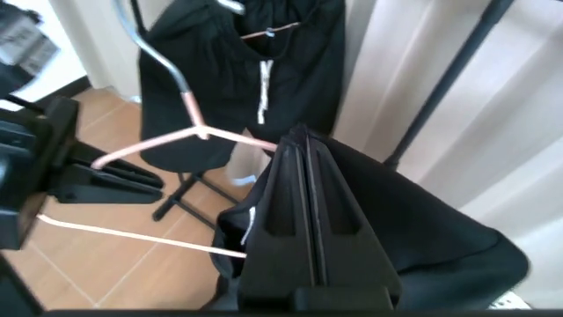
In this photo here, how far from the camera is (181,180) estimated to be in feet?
4.510

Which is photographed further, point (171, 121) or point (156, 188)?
point (171, 121)

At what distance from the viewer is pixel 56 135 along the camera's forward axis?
0.210 m

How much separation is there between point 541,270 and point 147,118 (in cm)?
113.0

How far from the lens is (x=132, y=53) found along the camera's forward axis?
1256 millimetres

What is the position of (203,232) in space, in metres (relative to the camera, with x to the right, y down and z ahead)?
(-0.335, 0.326, 1.253)

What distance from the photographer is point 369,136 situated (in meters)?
0.870

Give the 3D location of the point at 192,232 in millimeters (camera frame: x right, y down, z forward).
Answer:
(-384, 320, 1245)

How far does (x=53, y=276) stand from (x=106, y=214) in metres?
0.283

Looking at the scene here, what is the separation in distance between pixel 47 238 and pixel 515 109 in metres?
1.576

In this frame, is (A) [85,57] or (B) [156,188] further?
(A) [85,57]

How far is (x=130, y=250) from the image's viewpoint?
1.133 m

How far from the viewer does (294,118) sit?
0.771 meters

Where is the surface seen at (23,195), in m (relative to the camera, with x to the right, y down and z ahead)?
(-0.161, 0.022, 0.175)

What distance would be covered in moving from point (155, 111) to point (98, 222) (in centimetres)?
87.7

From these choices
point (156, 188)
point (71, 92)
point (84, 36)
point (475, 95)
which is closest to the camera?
point (156, 188)

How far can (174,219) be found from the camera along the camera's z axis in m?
1.261

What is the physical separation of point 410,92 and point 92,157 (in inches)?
26.56

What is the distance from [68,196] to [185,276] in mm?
1010

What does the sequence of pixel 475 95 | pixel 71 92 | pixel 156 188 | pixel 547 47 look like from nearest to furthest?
pixel 156 188
pixel 547 47
pixel 475 95
pixel 71 92

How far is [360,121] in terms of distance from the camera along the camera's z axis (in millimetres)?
833

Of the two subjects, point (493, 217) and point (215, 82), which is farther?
point (493, 217)

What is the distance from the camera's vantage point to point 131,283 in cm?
105.7
